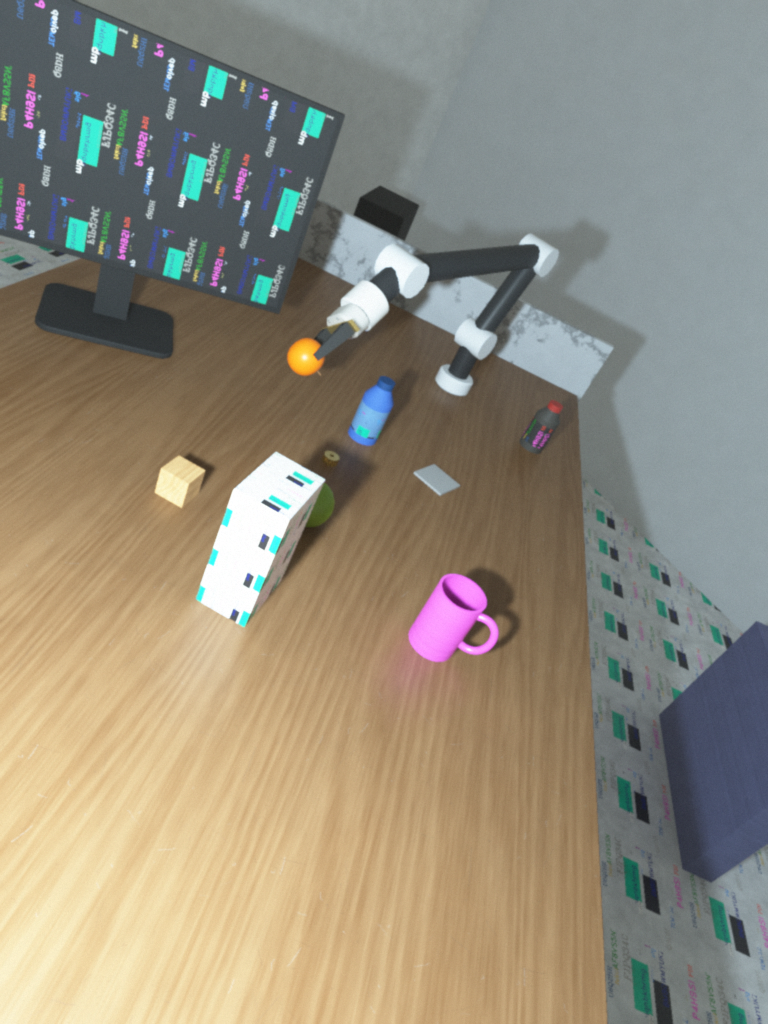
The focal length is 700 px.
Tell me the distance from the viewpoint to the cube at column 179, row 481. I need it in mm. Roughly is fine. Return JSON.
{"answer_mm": 922}
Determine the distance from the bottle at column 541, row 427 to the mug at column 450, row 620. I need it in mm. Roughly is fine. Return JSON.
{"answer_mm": 732}
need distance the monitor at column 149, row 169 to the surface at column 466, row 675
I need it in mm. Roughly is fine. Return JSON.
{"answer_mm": 897}
